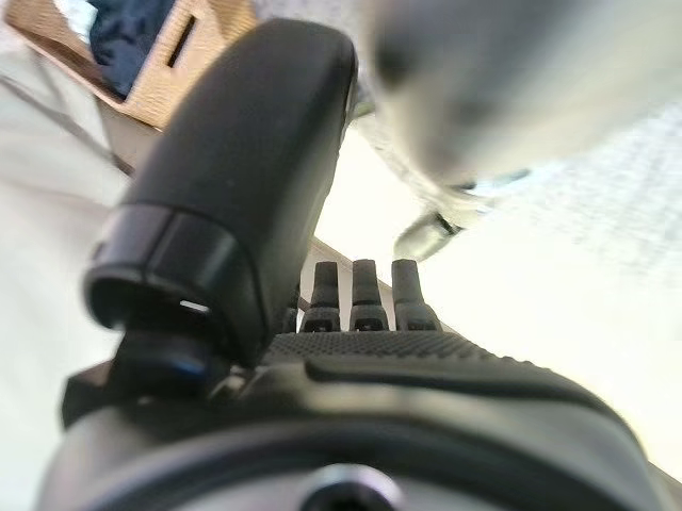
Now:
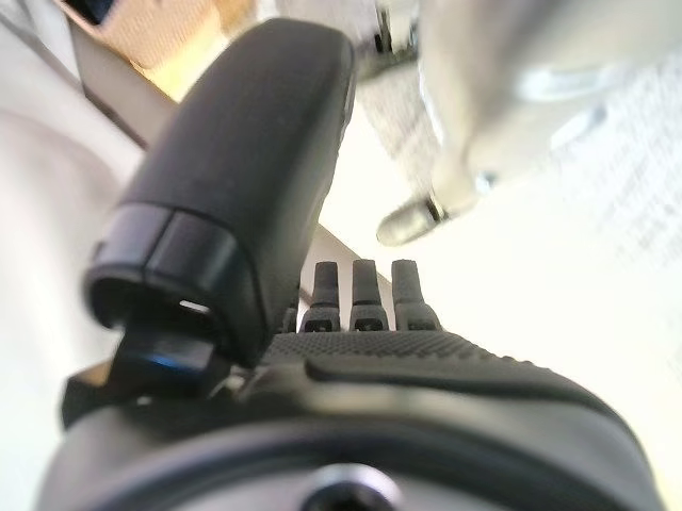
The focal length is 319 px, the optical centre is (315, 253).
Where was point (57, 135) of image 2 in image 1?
[98, 206]
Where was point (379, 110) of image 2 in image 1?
[383, 139]
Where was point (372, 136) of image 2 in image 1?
[378, 163]
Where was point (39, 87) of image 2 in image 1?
[78, 163]
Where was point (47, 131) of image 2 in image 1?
[89, 203]
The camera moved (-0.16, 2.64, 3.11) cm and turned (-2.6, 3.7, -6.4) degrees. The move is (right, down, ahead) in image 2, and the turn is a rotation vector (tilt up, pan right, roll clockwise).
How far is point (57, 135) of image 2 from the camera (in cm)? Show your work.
Match in image 1: (98, 206)
Lens distortion: small
Without the rotation = (98, 206) rotated by (2.6, -3.7, 6.4) degrees = (72, 162)
Disparity in y = 162 - 135 = 27 px
Pixels from centre = 162 - 253 = -91 px
Depth = (focal length × move down - pixels from centre × move ahead) / disparity = (319 × 2.64 - (-91) × 3.11) / 27 = (842.16 - (-283.01)) / 27 = 1125.17 / 27 = 41.7 cm
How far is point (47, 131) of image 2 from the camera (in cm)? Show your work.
Match in image 1: (89, 203)
Lens distortion: small
Without the rotation = (89, 203) rotated by (2.6, -3.7, 6.4) degrees = (62, 158)
Disparity in y = 158 - 131 = 27 px
Pixels from centre = 158 - 253 = -95 px
Depth = (focal length × move down - pixels from centre × move ahead) / disparity = (319 × 2.64 - (-95) × 3.11) / 27 = (842.16 - (-295.45)) / 27 = 1137.61 / 27 = 42.1 cm
